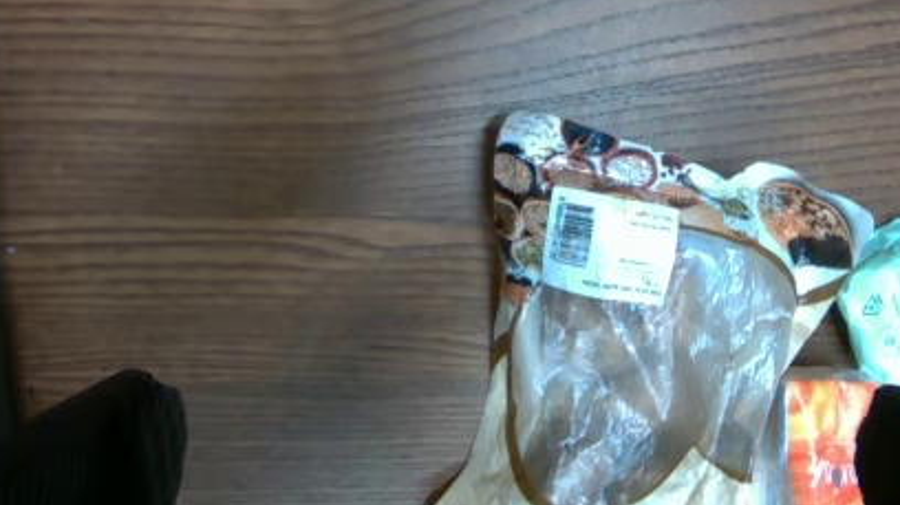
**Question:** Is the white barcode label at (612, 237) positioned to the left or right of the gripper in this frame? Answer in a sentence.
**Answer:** Horizontally, the white barcode label at (612, 237) is offset from the gripper to the right.

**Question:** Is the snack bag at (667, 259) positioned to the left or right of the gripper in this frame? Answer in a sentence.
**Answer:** Horizontally, the snack bag at (667, 259) is offset from the gripper to the right.

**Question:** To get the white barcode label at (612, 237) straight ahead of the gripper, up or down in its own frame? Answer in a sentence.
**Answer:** For pointing at the white barcode label at (612, 237), the required vertical shift in the gripper's own frame is down.

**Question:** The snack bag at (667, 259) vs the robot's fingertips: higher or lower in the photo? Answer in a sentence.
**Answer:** The snack bag at (667, 259) is higher in the photo.

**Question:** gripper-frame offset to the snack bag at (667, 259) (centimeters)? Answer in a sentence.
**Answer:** The hand-frame displacement from the fingertips to the snack bag at (667, 259) is 5.8 centimeters to the right, 7.9 centimeters down and 15.6 centimeters forward.

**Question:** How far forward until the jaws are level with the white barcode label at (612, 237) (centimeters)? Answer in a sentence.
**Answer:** In the gripper's forward direction, the gap from the tips to the white barcode label at (612, 237) measures 16.0 centimeters.

